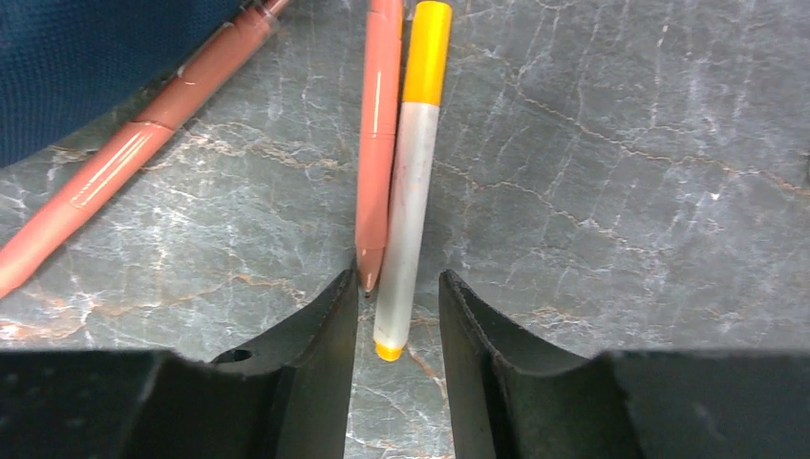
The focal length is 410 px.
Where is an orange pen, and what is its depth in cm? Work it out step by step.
Pixel: (383, 21)
Endpoints: (359, 144), (394, 146)
Size in the image = sqrt((394 - 359)^2 + (146 - 144)^2) = 35 px
Real size: about 1.1 cm
Depth = focal length * real size / size in the image = 410 * 1.1 / 35 = 12.9 cm
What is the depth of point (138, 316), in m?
0.147
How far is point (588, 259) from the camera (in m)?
0.165
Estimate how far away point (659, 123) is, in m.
0.155
